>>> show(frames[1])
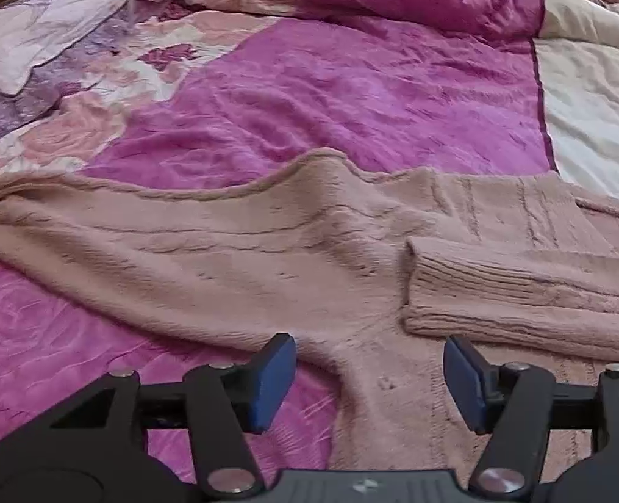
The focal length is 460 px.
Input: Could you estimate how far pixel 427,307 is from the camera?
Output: 9.6 inches.
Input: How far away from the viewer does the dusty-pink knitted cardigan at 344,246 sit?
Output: 10.8 inches.
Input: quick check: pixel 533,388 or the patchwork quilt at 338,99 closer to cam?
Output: Pixel 533,388.
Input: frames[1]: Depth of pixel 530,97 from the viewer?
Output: 19.8 inches.
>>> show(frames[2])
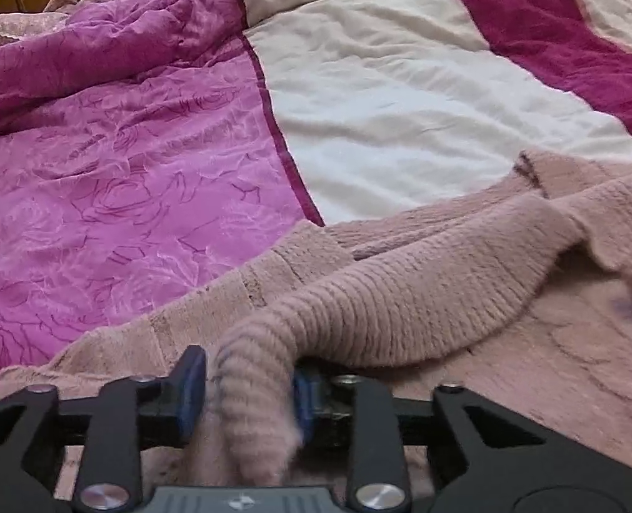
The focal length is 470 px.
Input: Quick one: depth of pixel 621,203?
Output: 6.9 inches.
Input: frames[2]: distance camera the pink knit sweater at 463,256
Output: 6.4 inches.
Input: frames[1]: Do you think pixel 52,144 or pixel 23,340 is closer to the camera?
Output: Pixel 23,340.
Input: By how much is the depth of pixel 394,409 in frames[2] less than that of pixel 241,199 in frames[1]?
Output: 8.9 inches.
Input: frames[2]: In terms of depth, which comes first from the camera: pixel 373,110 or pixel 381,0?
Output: Pixel 373,110.
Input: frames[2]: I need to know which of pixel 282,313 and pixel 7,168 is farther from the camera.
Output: Pixel 7,168.
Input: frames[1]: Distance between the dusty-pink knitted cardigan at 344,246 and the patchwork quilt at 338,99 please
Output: 9.4 inches.
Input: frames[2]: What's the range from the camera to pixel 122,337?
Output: 8.0 inches.
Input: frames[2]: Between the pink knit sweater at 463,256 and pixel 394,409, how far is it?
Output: 3.1 inches.
